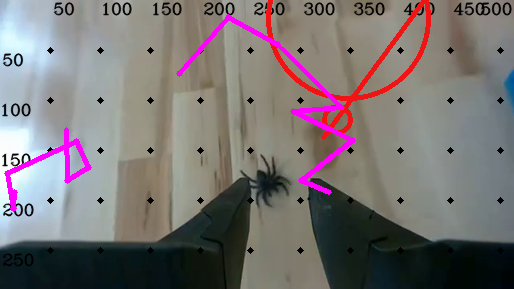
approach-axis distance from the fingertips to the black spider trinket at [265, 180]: 6.1 cm
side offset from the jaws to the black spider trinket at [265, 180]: Left 0.6 cm
